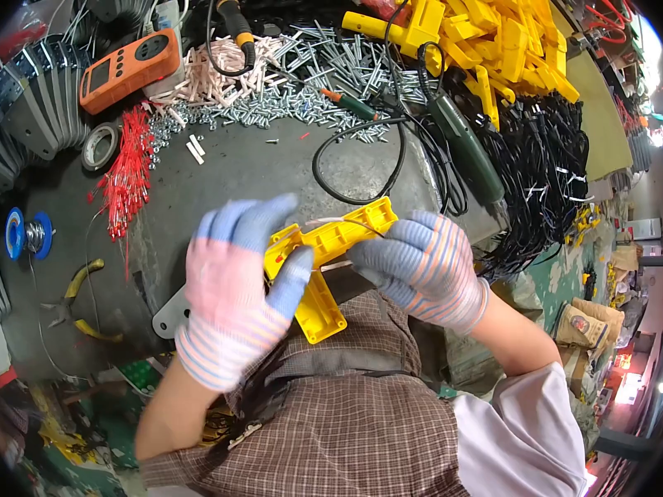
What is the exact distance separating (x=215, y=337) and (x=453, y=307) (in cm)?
17.6

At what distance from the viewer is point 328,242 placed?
0.258 metres

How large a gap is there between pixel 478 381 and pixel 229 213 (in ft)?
2.286

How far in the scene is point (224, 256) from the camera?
0.149 m

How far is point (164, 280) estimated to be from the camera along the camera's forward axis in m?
0.222

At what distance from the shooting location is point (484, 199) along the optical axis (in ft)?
1.162

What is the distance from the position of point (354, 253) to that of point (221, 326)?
0.372 ft

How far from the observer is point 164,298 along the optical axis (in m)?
0.221

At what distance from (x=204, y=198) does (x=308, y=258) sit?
0.141m

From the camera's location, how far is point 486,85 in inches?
10.78

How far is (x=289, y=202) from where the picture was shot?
0.558ft

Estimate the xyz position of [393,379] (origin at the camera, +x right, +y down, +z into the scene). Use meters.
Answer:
(0.083, 0.173, 0.299)

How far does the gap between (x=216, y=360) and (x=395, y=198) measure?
262mm

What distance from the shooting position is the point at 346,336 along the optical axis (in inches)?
13.72

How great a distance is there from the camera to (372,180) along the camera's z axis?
0.968 feet

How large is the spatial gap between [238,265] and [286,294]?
0.040 meters

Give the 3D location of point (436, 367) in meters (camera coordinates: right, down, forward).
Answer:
(0.324, 0.365, 0.673)

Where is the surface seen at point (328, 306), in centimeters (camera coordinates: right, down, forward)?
(-0.3, 6.0, 26.1)
